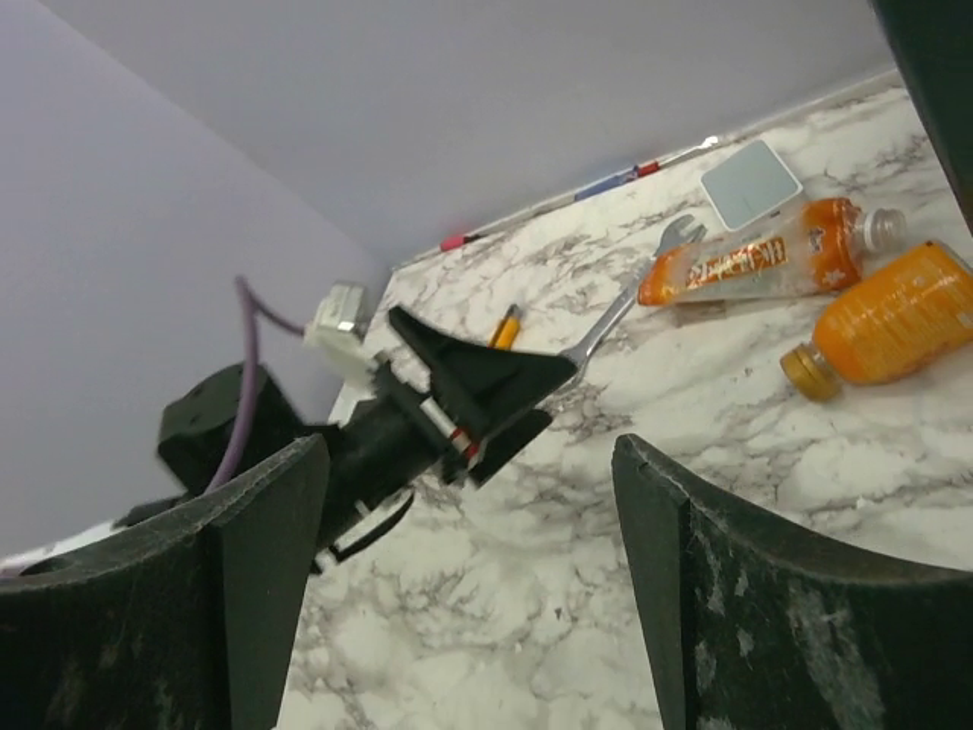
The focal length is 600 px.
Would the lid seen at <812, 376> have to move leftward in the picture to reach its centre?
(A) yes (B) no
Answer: A
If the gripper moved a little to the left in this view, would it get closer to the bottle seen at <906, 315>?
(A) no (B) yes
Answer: A
